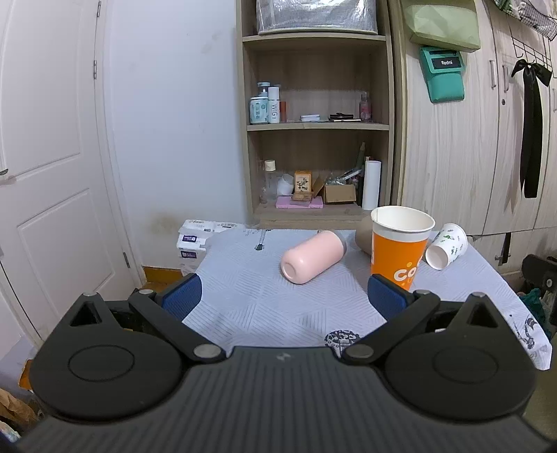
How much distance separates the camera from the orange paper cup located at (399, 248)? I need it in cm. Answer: 30.2 cm
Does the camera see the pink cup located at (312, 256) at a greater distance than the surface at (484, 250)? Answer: nope
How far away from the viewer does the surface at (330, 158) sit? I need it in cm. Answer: 107.7 cm
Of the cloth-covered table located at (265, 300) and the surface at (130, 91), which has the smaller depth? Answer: the cloth-covered table located at (265, 300)
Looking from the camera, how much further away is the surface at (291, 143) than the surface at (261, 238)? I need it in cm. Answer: 49.7 cm
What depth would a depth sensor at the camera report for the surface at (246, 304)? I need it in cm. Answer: 37.3 cm
